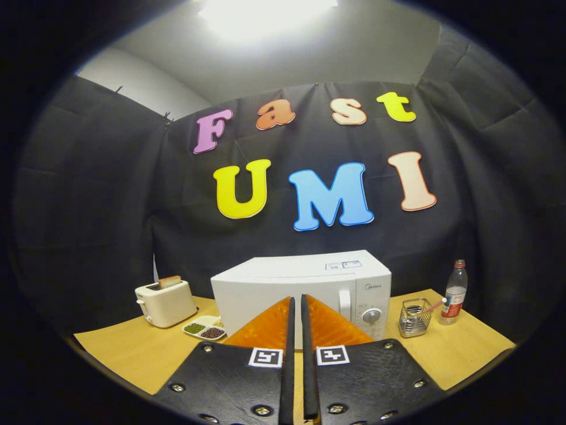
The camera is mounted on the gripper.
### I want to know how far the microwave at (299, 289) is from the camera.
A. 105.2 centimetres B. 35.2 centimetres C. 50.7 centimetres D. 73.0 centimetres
B

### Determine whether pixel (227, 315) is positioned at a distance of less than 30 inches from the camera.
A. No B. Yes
B

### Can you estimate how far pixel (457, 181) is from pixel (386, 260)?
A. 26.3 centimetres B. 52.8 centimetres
B

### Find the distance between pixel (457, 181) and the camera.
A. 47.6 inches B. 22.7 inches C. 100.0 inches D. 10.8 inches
B

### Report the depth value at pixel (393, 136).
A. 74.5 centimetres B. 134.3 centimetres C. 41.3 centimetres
A

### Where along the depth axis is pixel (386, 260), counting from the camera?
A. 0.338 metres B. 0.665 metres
B

